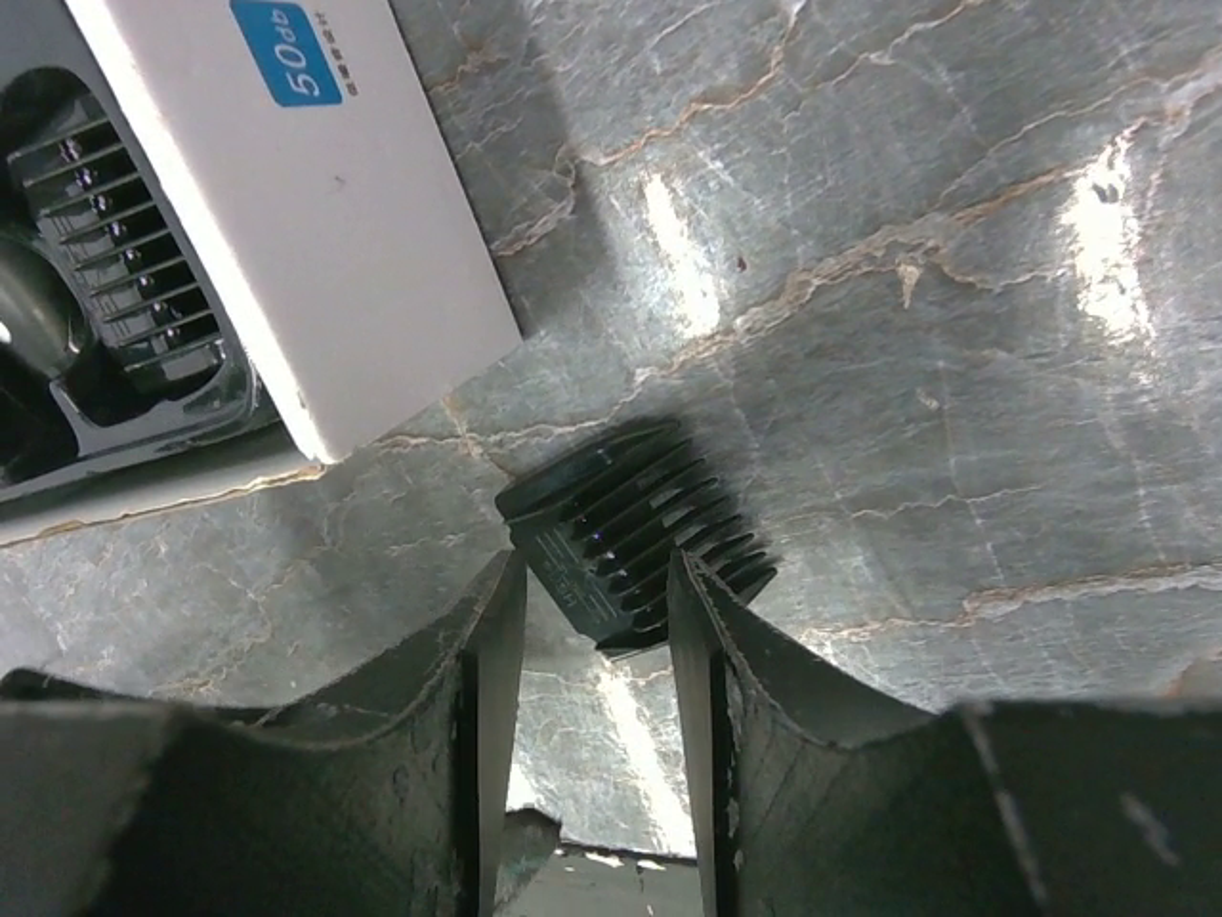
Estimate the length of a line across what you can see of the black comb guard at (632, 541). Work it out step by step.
Real span ~ 4.3 cm
Edge pixels: (551, 595), (718, 485)
Apparent span = sqrt((718 - 551)**2 + (595 - 485)**2) = 200 px
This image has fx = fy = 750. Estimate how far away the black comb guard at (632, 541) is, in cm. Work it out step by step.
Distance = focal length * real span / apparent span = 750 * 4.3 / 200 = 16.1 cm
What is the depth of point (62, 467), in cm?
15.5
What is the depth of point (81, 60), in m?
0.10
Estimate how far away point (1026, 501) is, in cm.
13.2
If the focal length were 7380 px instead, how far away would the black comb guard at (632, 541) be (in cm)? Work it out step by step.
Distance = focal length * real span / apparent span = 7380 * 4.3 / 200 = 158.7 cm
